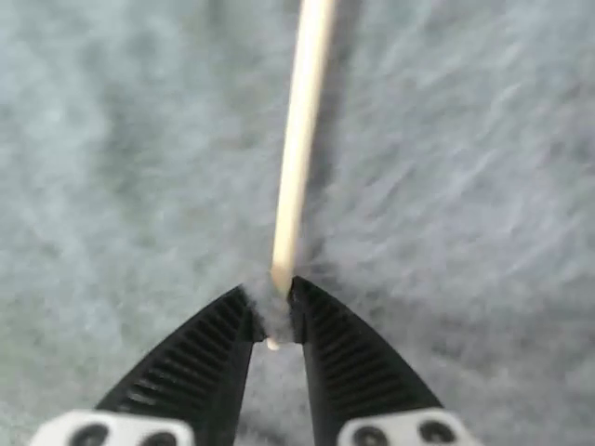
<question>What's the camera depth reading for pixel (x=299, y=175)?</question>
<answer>About 10.4 centimeters</answer>
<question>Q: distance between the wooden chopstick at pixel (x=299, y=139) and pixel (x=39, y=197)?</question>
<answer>About 9.4 centimeters</answer>
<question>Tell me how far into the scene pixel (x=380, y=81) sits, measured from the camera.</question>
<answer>About 9.4 centimeters</answer>
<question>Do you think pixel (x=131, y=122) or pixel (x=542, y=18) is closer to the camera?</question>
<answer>Pixel (x=542, y=18)</answer>
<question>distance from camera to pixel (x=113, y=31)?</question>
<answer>About 10.3 centimeters</answer>
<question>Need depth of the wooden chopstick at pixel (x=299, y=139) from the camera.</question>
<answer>About 9.9 centimeters</answer>
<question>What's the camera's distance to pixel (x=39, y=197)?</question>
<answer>About 13.7 centimeters</answer>
